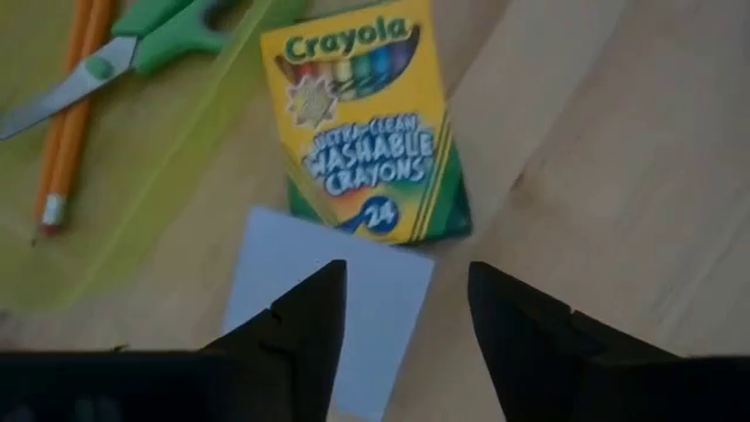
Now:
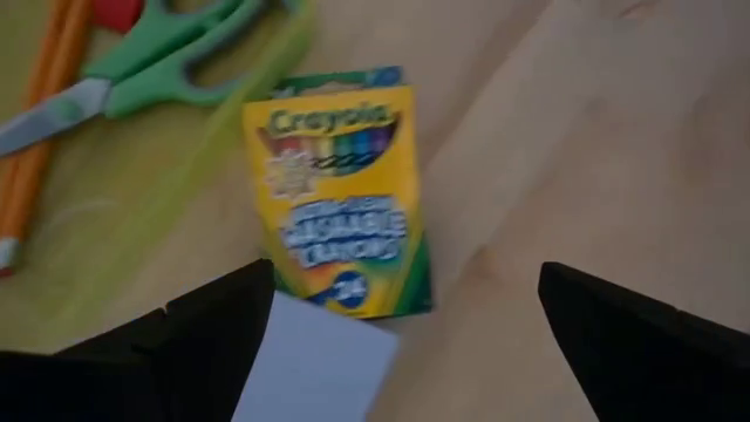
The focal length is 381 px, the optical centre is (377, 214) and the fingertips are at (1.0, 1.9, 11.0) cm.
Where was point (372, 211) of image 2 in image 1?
[396, 132]
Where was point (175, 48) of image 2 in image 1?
out of view
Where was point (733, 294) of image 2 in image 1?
out of view
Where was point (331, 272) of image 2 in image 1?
[359, 198]
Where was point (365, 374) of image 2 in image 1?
[403, 304]
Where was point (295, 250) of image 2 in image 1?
[322, 178]
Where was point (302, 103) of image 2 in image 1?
[317, 26]
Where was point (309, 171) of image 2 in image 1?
[330, 96]
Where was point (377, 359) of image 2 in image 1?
[416, 285]
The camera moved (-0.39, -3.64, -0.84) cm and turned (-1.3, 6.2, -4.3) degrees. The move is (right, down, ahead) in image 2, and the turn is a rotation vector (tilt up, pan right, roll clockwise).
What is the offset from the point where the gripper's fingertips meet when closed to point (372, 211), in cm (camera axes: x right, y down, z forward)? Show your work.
Match in image 1: (396, 132)
Lens distortion: small
With the camera's turn undone = (396, 132) rotated by (1.3, -6.2, 4.3) degrees = (361, 123)
Disparity in y = 123 - 211 = -88 px
Pixels from centre = 123 - 214 = -91 px
Depth = (focal length * move down - pixels from centre * move ahead) / disparity = (381 * (-3.64) - (-91) * (-0.84)) / (-88) = (-1386.84 - 76.44) / (-88) = -1463.28 / (-88) = 16.6 cm
Right of the camera = (x - centre x) * depth / focal length = (372 - 377) * 16.6 / 381 = -0.2 cm
Down from the camera = (y - centre y) * depth / focal length = (211 - 214) * 16.6 / 381 = -0.1 cm
Offset = (right, down, depth) - fingertips = (-0.2, -0.1, 16.6) - (1.0, 1.9, 11.0) = (-1.2, -2.0, 5.6) cm
Is that point where the fingertips would close? no
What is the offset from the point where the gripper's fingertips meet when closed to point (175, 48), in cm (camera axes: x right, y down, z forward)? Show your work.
Match in image 1: out of view, so can't triangulate
Depth: about 17.5 cm
Right of the camera = (x - centre x) * depth / focal length = (175 - 377) * 17.5 / 381 = -9.3 cm
Down from the camera = (y - centre y) * depth / focal length = (48 - 214) * 17.5 / 381 = -7.6 cm
Offset = (right, down, depth) - fingertips = (-9.3, -7.6, 17.5) - (1.0, 1.9, 11.0) = (-10.3, -9.5, 6.5) cm
Is that point where the fingertips would close? no
